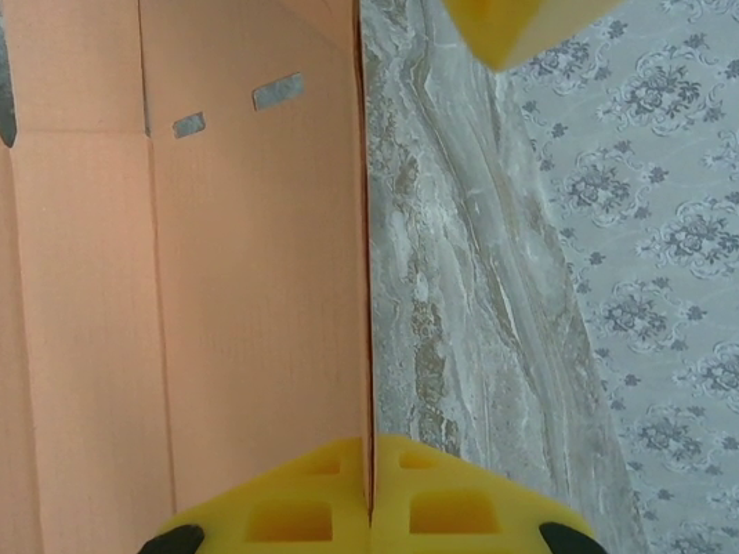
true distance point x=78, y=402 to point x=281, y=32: 12.1 cm
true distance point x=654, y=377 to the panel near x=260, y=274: 45.1 cm
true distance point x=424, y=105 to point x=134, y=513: 28.4 cm
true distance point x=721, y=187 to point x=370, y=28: 28.2 cm
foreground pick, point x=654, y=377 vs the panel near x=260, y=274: the panel near x=260, y=274
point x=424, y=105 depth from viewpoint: 35.2 cm
